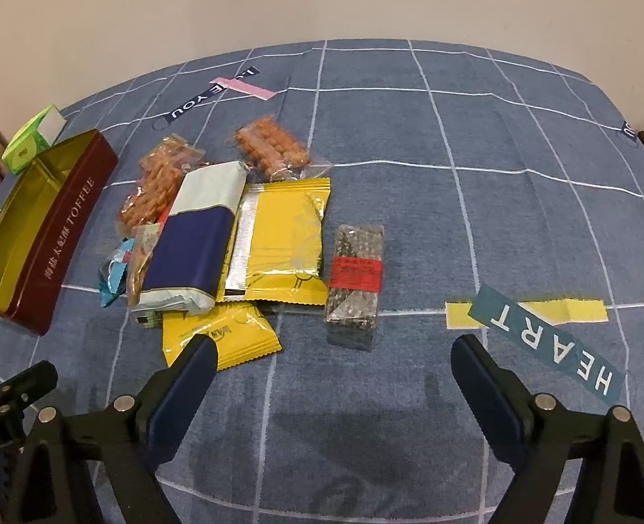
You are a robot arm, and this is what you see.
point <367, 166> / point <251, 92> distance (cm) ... 19
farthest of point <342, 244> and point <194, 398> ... point <342, 244>
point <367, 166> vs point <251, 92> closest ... point <367, 166>
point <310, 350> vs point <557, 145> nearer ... point <310, 350>
